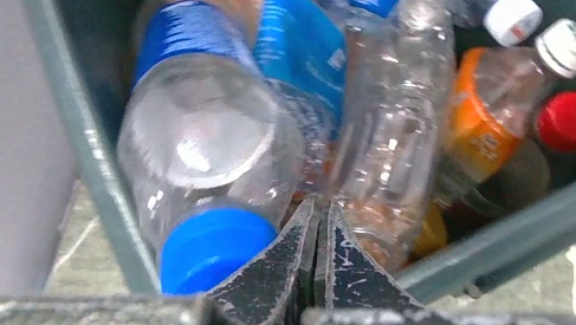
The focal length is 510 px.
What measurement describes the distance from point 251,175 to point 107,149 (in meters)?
0.055

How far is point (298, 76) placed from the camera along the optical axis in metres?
0.287

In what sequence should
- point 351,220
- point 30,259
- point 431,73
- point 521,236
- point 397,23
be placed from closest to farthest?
1. point 521,236
2. point 351,220
3. point 431,73
4. point 397,23
5. point 30,259

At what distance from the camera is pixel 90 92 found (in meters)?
0.187

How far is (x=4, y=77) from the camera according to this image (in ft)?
1.506

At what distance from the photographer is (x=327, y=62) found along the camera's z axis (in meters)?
0.309

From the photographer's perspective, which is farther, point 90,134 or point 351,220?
point 351,220

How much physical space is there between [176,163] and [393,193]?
0.132 metres

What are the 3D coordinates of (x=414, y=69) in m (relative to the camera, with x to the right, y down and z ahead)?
(0.077, -0.057, 0.302)

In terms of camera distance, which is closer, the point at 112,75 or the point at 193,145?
the point at 193,145

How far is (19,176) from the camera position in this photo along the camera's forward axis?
491 mm

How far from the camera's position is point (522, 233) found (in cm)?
15.2

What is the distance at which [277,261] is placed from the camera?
0.097m

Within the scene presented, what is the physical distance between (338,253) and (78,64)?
5.36 inches

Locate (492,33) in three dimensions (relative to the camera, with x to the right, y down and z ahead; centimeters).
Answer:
(13.2, -8.3, 31.5)

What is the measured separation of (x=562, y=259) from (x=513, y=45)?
0.259 meters

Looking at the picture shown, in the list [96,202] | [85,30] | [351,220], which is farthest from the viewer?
[351,220]

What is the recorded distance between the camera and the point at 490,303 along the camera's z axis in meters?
0.468

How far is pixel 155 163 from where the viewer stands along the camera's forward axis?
0.161 m

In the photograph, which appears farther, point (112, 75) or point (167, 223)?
point (112, 75)

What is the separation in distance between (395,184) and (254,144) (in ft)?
0.387

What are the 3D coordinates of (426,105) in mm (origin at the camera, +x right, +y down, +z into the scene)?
(78, -32, 279)

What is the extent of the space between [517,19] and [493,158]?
0.088 metres
